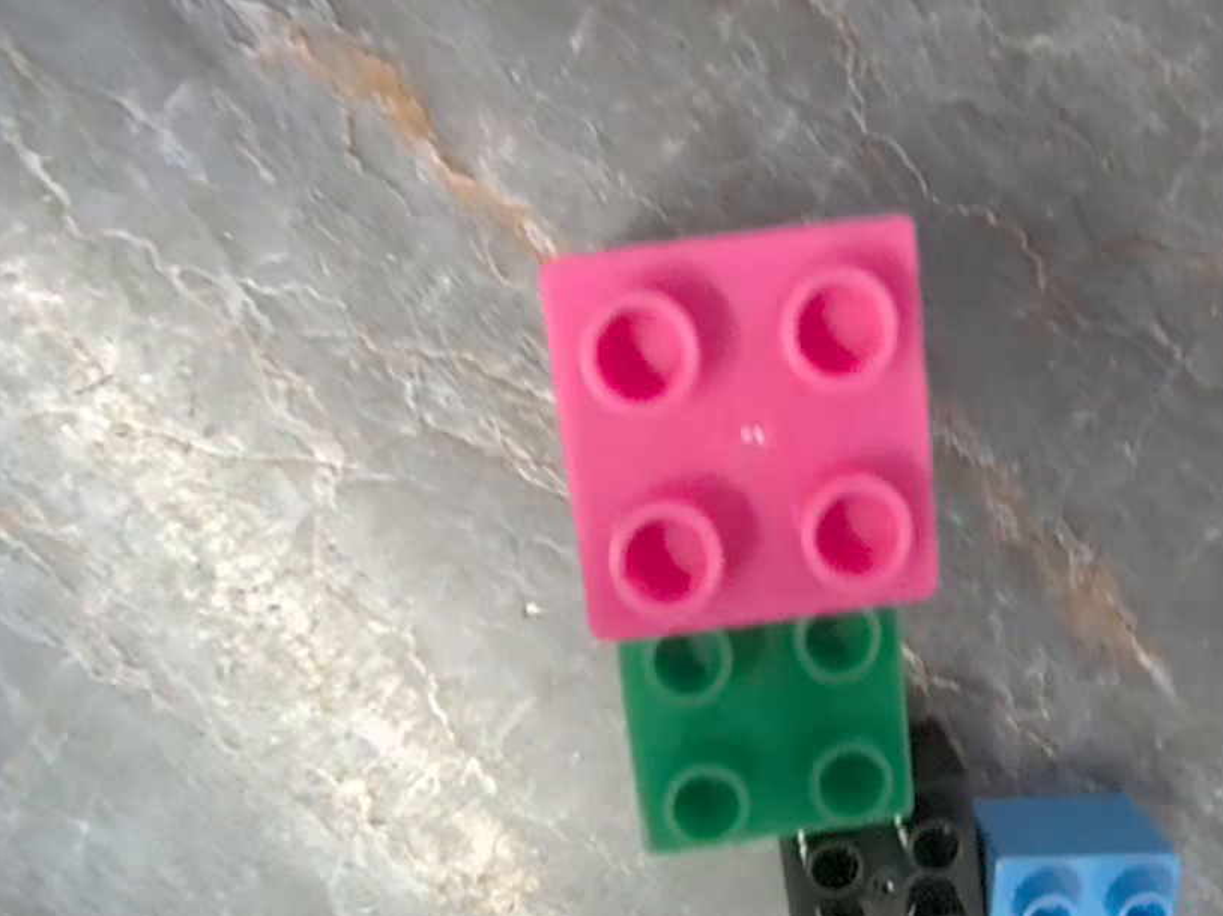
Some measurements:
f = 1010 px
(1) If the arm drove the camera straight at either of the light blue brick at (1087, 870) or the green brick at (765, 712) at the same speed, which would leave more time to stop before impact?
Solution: the light blue brick
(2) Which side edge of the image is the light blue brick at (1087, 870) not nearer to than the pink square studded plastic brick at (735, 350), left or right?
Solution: left
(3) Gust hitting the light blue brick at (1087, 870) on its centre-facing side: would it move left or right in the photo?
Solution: right
